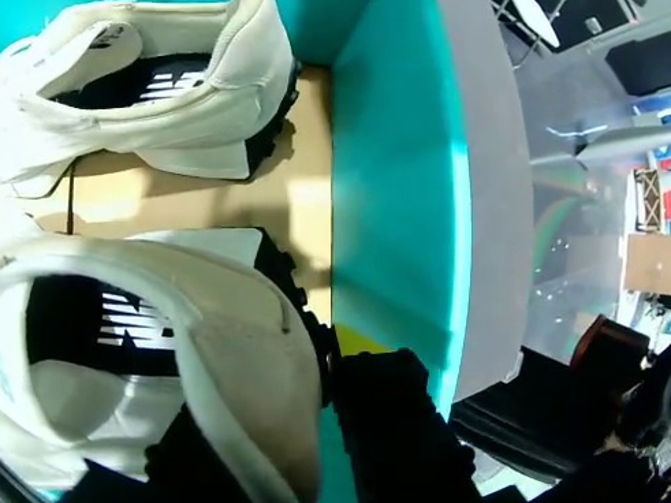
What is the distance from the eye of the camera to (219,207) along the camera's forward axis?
0.632ft

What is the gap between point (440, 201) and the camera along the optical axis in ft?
0.334

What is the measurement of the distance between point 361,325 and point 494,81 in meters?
0.343

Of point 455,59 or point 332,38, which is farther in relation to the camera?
point 455,59

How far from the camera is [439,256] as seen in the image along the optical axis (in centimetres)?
10.4

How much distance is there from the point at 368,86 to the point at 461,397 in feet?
1.123

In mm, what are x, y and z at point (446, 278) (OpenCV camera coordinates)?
(40, 10, 100)

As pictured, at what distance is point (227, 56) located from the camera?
0.272 ft

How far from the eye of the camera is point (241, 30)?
75 mm

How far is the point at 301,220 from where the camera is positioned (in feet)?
0.698

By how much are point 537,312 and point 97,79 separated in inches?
86.17

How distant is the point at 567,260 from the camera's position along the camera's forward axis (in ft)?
5.601

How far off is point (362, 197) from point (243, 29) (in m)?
0.113

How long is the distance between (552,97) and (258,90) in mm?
2564

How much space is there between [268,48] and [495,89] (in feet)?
1.076

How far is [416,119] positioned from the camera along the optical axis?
0.365 ft

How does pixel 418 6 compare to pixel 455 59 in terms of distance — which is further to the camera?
pixel 455 59

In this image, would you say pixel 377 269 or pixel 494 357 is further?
pixel 494 357

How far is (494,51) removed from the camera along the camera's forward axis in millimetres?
288

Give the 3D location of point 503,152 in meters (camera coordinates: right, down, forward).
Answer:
(0.206, -0.113, 0.293)

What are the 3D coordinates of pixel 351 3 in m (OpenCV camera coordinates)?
(0.013, -0.152, 0.130)

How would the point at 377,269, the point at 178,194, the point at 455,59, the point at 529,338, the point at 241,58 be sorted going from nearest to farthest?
the point at 241,58 < the point at 377,269 < the point at 178,194 < the point at 455,59 < the point at 529,338

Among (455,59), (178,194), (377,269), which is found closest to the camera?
(377,269)
